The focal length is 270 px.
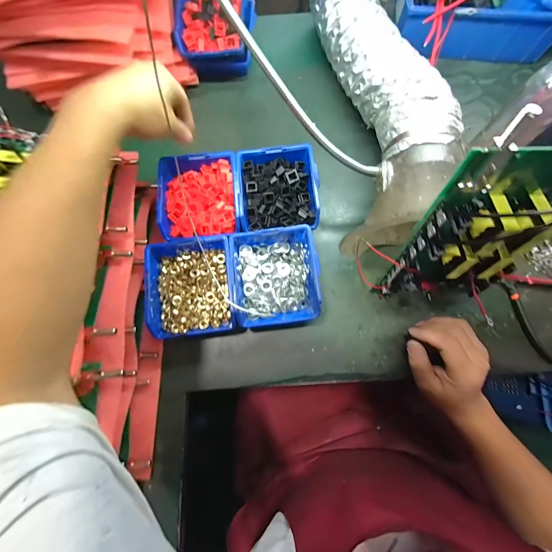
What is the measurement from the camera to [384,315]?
415 mm

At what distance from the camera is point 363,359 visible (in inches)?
15.76

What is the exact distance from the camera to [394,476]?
0.465m

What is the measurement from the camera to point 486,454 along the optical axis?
345 millimetres

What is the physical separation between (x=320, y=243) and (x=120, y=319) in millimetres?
318

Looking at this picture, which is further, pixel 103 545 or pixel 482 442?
pixel 482 442

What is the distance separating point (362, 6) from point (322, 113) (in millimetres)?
159

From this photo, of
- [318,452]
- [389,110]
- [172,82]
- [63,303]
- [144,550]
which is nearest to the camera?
[144,550]

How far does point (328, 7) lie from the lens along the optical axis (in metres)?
0.472

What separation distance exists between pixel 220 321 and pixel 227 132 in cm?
36.8

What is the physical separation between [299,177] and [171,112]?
0.622 ft

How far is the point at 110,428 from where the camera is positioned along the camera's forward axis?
0.311 meters

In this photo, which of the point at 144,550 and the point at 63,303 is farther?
the point at 63,303

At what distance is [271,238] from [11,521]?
1.175 feet

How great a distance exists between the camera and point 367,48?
1.371 feet

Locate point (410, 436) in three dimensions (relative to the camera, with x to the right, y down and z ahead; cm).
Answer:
(27.1, 32.5, 53.5)

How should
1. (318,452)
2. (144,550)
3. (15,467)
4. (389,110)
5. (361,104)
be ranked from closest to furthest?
(15,467), (144,550), (389,110), (361,104), (318,452)

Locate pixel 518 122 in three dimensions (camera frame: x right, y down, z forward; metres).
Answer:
(0.152, -0.096, 0.166)

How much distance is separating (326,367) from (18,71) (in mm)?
714

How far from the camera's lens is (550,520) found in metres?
0.320

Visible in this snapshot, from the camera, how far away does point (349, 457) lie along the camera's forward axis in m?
0.490

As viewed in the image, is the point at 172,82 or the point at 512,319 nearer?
the point at 172,82

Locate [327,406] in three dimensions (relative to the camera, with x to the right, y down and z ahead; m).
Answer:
(0.104, 0.261, 0.530)
